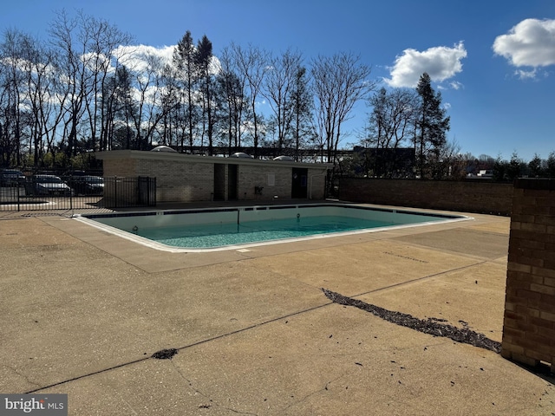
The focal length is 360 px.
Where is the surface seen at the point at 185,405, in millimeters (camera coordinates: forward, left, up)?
(2246, 577, -1234)

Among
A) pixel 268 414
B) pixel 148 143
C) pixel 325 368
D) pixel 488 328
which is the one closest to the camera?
pixel 268 414

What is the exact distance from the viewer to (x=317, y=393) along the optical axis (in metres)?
2.41

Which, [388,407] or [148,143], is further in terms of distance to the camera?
[148,143]

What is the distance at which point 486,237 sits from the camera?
9.73m

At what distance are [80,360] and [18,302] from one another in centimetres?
177

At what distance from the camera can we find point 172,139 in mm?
36062

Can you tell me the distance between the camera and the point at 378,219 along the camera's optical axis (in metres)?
17.9

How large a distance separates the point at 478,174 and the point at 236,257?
4386 centimetres

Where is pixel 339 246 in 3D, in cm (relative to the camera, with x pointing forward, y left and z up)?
(766, -132, -82)

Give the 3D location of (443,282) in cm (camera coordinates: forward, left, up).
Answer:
(519, -240, -108)

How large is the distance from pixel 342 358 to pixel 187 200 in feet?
53.3

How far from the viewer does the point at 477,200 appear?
59.6 ft

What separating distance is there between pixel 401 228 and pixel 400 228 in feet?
0.19

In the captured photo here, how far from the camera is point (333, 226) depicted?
16.4 m

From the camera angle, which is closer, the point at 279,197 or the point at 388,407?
the point at 388,407

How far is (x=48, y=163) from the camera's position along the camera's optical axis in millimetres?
34875

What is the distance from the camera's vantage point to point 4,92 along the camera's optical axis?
3475cm

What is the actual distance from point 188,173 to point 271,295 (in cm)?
1469

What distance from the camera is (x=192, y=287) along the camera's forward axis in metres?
4.61

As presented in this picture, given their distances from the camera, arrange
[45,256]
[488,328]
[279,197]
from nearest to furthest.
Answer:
[488,328] < [45,256] < [279,197]

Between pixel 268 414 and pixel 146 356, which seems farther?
pixel 146 356

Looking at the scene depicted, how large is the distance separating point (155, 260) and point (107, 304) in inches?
77.6
